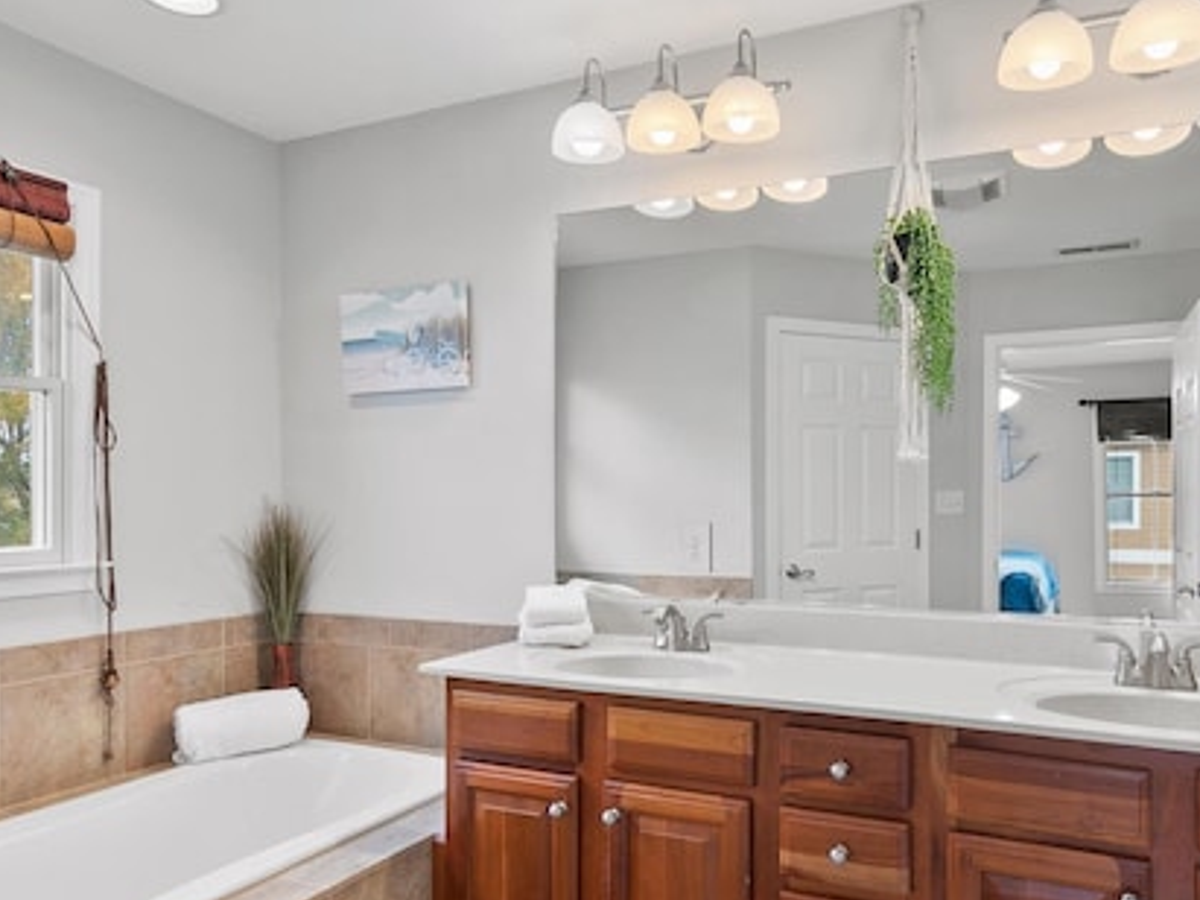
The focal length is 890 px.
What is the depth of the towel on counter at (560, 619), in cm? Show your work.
Edges: (517, 622), (592, 622)
Actual size ≈ 19.8 cm
Apparent size = 592 - 517 = 75 px
Distance = focal length * actual size / apparent size = 890 * 19.8 / 75 = 235.0 cm
